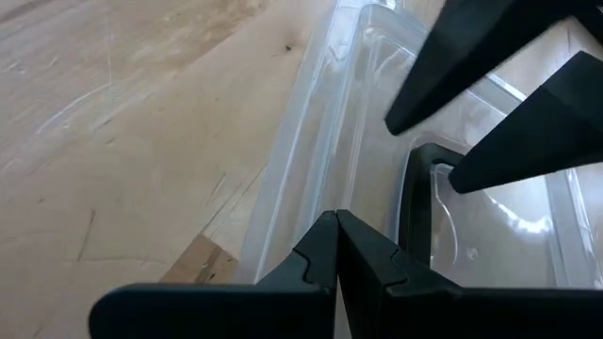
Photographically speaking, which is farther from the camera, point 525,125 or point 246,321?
point 525,125

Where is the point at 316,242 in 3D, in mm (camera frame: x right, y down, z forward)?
(3, 18, 78)

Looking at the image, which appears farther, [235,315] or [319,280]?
[319,280]

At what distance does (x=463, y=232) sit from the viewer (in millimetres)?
158

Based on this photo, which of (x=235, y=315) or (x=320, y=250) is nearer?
(x=235, y=315)

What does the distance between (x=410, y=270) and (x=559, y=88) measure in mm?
109

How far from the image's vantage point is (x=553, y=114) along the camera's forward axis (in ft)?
0.378

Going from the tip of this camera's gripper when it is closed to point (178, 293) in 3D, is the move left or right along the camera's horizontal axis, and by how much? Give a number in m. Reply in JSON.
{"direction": "left", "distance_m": 0.024}

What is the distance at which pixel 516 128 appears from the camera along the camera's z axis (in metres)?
0.121

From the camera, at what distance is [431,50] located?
0.108 m

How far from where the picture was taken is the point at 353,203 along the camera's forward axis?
0.140m

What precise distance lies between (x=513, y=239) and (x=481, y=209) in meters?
0.026

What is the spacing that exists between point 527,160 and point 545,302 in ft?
0.318

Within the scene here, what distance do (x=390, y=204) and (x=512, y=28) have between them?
0.085 meters

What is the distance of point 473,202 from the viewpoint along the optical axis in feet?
0.551

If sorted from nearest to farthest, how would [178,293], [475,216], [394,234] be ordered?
1. [178,293]
2. [394,234]
3. [475,216]

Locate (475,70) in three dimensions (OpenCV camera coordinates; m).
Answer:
(0.056, -0.033, 0.098)

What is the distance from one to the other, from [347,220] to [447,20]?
0.077m

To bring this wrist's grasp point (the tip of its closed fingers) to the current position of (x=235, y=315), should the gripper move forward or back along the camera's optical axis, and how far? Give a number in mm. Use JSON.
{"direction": "back", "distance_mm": 75}

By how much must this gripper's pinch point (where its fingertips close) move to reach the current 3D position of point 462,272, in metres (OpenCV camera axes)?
(0.068, 0.031, 0.041)

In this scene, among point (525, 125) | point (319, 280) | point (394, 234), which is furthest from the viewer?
point (394, 234)

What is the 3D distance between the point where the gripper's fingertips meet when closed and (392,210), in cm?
5.0

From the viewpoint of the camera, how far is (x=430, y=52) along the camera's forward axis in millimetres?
108

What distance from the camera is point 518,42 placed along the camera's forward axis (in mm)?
91

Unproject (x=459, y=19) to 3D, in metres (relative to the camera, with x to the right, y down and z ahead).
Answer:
(0.051, -0.050, 0.099)

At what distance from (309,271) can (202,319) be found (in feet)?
0.102

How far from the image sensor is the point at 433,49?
0.107m
